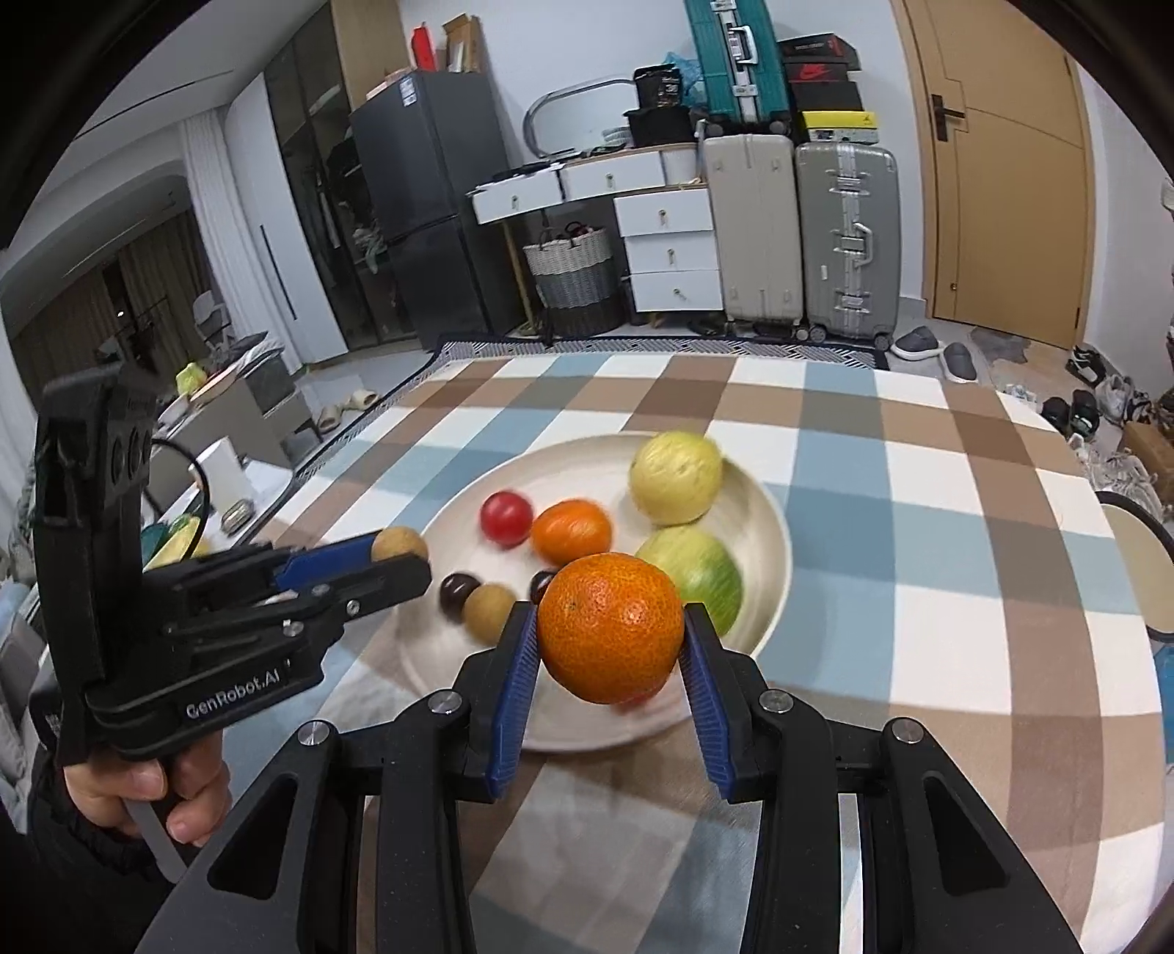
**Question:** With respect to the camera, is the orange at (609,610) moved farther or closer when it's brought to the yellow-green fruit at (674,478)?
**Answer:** farther

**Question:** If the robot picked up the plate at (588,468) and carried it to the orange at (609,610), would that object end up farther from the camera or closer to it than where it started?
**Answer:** closer

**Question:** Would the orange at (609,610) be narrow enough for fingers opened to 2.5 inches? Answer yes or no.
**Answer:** yes

